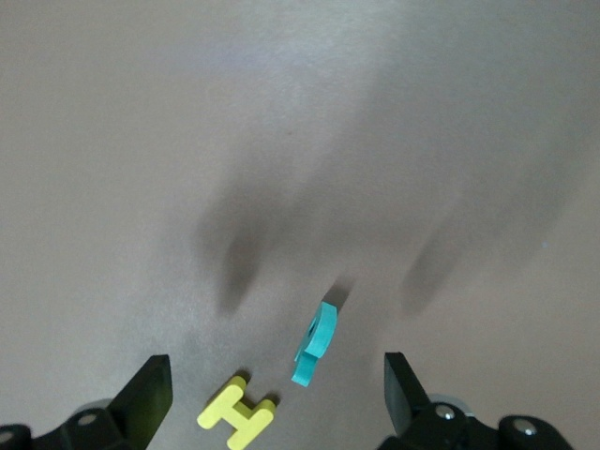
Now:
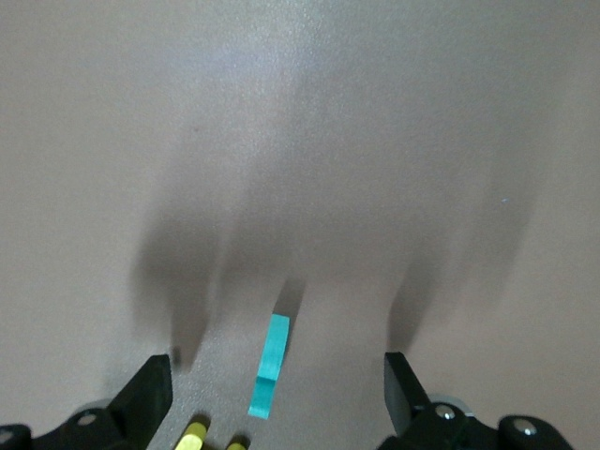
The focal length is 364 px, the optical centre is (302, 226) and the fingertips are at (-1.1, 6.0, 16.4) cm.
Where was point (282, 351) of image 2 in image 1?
[329, 335]
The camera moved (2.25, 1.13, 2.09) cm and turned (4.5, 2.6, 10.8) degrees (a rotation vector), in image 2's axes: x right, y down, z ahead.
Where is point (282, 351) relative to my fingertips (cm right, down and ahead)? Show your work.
Same point in image 1: (329, 335)
Lens distortion: small
Corrected for the turn = (329, 335) rotated by (-4.5, -2.6, -10.8) degrees = (336, 361)
Disparity in x = 336 − 282 = 54 px
Pixels from centre = 336 − 302 = 34 px
Depth = (focal length × move right − pixels from centre × move ahead) ÷ disparity = (364 × 2.25 − 34 × 2.09) ÷ 54 = (819 − 71.06) ÷ 54 = 747.94 ÷ 54 = 13.9 cm
Right of the camera = (x − centre x) × depth ÷ focal length = (282 − 302) × 13.9 ÷ 364 = -0.8 cm
Down from the camera = (y − centre y) × depth ÷ focal length = (351 − 226) × 13.9 ÷ 364 = 4.8 cm
Offset = (right, down, depth) − fingertips = (-0.8, 4.8, 13.9) − (-1.1, 6.0, 16.4) = (0.3, -1.2, -2.5) cm
Between the fingers? maybe
